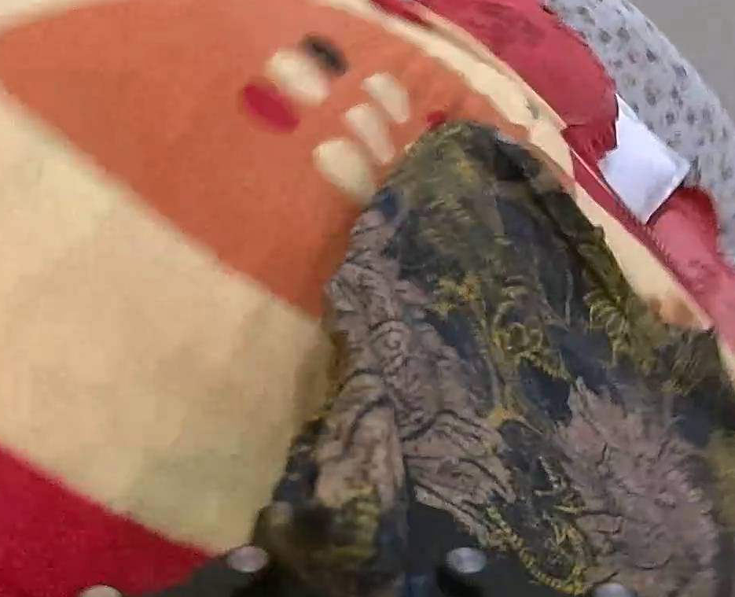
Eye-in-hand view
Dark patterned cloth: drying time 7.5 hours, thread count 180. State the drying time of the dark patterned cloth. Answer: 7.5 hours
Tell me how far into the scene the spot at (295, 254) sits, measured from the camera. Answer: 167 millimetres
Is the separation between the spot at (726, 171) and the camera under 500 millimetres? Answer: Nope
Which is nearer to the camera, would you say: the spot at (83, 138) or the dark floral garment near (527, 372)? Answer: The spot at (83, 138)
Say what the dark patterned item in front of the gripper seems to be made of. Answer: Fabric
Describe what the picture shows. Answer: A gripper is close to a crumpled dark patterned cloth lying on a red, orange and cream blanket, with a small white item and a pale patterned surface in the background.
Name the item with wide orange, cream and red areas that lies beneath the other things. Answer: A blanket or bedspread
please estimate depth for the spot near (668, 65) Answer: 800 millimetres
